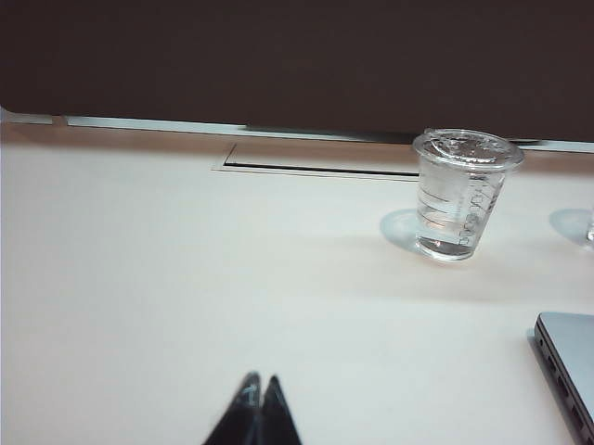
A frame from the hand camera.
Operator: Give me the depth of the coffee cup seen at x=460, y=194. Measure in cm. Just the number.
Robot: 38.6
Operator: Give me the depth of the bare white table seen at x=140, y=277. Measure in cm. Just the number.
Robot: 39.8
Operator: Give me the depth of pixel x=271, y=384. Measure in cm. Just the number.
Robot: 29.2
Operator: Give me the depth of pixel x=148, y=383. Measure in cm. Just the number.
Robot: 29.2
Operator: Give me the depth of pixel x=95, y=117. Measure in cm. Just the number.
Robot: 79.0
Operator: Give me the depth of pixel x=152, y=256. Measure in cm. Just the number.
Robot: 42.8
